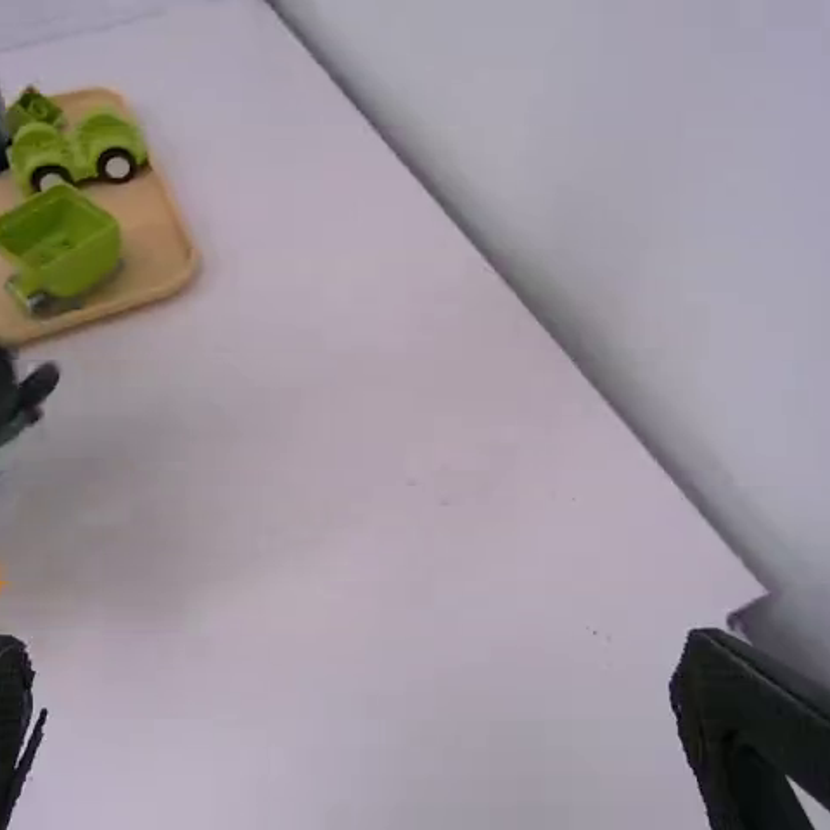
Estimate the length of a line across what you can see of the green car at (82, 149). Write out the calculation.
True span ≈ 9.9 cm
Edges: (9, 158), (144, 143)
Apparent span = √((144 - 9)² + (158 - 143)²) = 136 px
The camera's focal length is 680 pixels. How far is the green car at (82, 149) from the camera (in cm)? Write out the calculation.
Depth = focal length · true span / apparent span = 680 · 9.9 / 136 = 49.5 cm
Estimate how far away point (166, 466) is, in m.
0.373
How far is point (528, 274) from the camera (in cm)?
46.5
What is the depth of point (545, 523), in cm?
35.2
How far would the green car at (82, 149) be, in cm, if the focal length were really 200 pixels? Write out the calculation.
Depth = focal length · true span / apparent span = 200 · 9.9 / 136 = 14.6 cm
